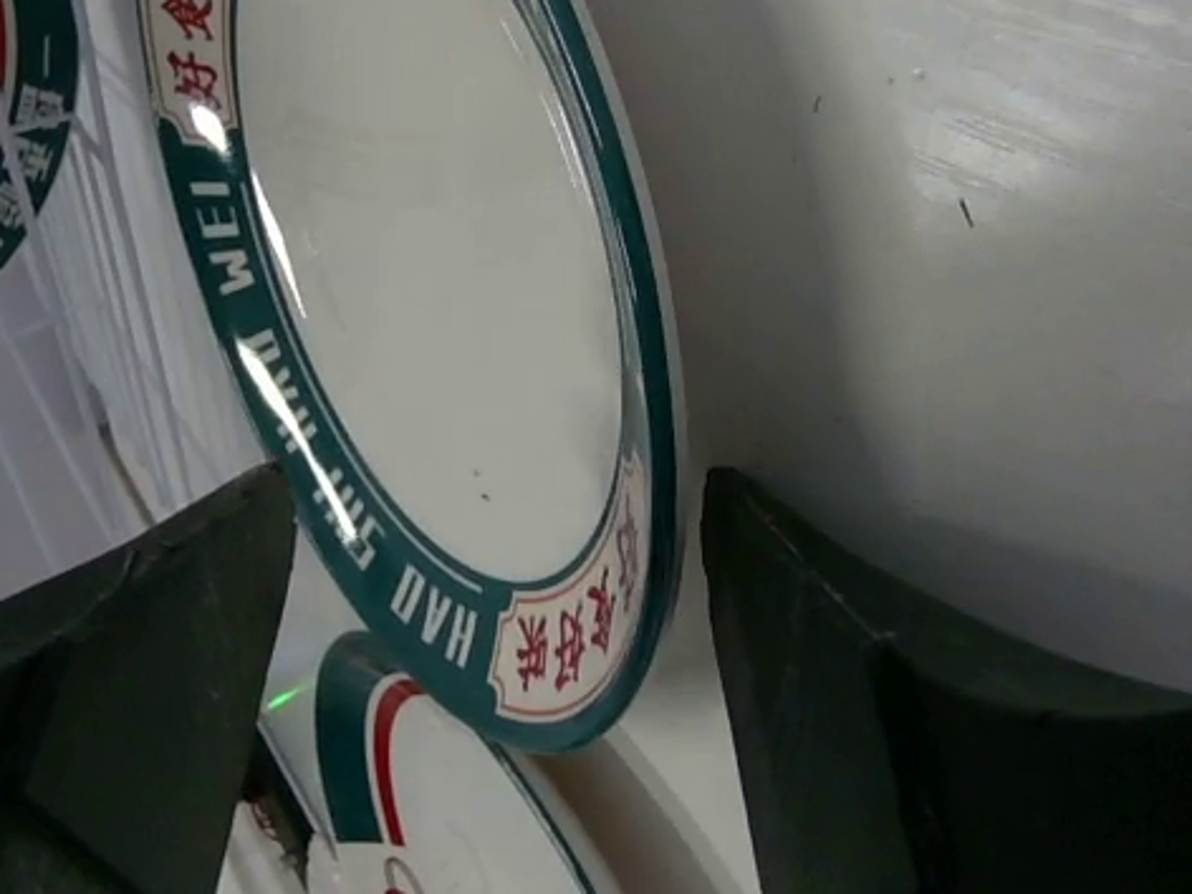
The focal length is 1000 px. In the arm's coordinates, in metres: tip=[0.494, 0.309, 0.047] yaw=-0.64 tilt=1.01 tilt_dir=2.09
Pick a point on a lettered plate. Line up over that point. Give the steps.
Lettered plate: pixel (450, 862)
Spot straight below the gripper: (625, 433)
Error right in the image: about -0.074 m
Error up in the image: about -0.210 m
Image right, in the arm's axes = (cos(yaw), sin(yaw)) = (cos(-0.64), sin(-0.64)) = (0.802, -0.597)
Image up, in the arm's axes = (-sin(yaw), cos(yaw)) = (0.597, 0.802)
Move = error right * image right + error up * image up = -0.074 * (0.802, -0.597) + (-0.210) * (0.597, 0.802) = (-0.185, -0.124) m
Target = tip + move = (0.494, 0.309) + (-0.185, -0.124) = (0.309, 0.185) m
Distance to move = sqrt((-0.185)^2 + (-0.124)^2) = 0.223 m
Lined up before the move (within 0.02 m)? 0.223 >= 0.02, so no
